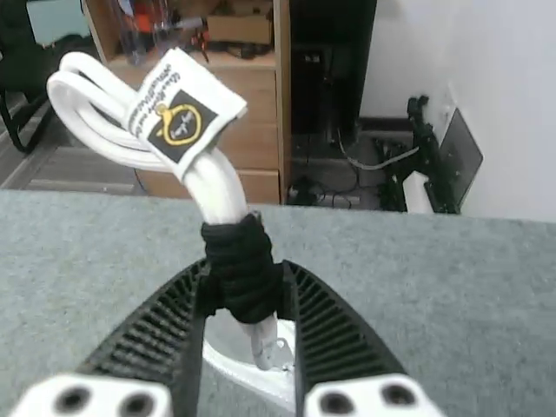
Which of the black wrap at (x=241, y=282) or the surface at (x=301, y=155) is the shorter distance from the camera? Answer in a sentence.
Out of the black wrap at (x=241, y=282) and the surface at (x=301, y=155), closest to the camera is the black wrap at (x=241, y=282).
Quick one: depth of the surface at (x=249, y=168)? Answer in a sentence.
The distance from the camera to the surface at (x=249, y=168) is 124.8 centimetres.
Work out how far the surface at (x=98, y=285) is from the camera's viewpoint. Answer in a sentence.
The camera sees the surface at (x=98, y=285) at a depth of 48.1 centimetres.
Estimate the distance that separates the black wrap at (x=241, y=282) and the surface at (x=301, y=155). Answer in a sentence.
The distance separating the black wrap at (x=241, y=282) and the surface at (x=301, y=155) is roughly 145.9 centimetres.
